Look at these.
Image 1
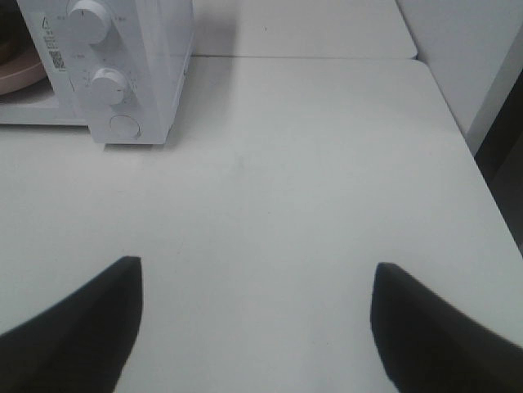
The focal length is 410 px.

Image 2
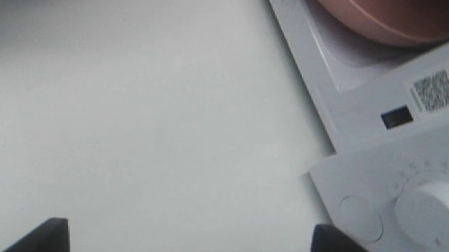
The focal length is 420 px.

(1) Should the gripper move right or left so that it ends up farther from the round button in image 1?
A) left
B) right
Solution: B
